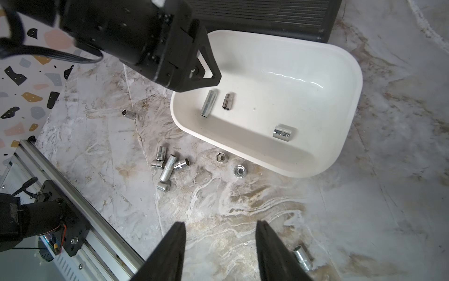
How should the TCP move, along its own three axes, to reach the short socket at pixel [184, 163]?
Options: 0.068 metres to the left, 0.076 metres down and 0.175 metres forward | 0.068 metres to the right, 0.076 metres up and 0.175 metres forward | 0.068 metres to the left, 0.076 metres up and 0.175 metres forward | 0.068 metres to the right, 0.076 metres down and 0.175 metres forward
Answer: 0.068 metres to the left, 0.076 metres down and 0.175 metres forward
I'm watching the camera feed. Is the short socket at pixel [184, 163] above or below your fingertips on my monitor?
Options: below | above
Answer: above
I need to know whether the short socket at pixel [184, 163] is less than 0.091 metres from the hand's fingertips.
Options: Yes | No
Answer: No
